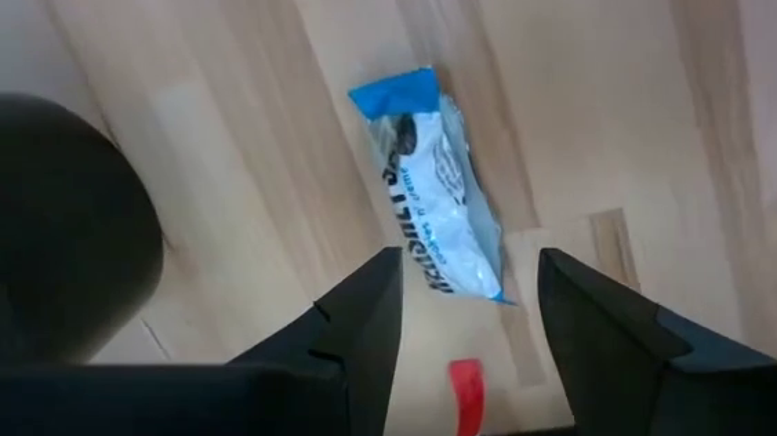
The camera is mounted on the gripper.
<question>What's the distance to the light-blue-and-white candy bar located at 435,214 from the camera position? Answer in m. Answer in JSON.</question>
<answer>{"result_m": 0.148}</answer>
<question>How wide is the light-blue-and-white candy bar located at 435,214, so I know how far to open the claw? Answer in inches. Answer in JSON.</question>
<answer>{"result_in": 1.2}</answer>
